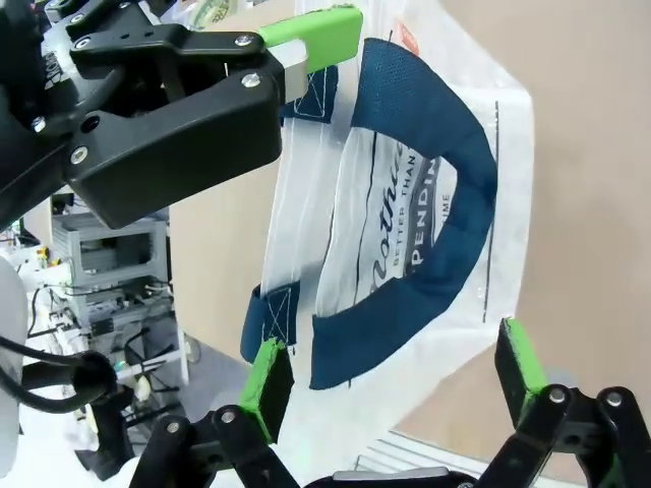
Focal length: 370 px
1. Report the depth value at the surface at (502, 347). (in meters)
0.118 m
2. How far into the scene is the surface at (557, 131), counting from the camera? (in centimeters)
30.3 cm
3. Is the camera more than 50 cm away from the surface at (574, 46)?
no
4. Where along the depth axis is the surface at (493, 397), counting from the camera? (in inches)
14.7 in
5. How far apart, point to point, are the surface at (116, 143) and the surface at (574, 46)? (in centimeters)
40.8 cm
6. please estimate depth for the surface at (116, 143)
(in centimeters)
7.7 cm
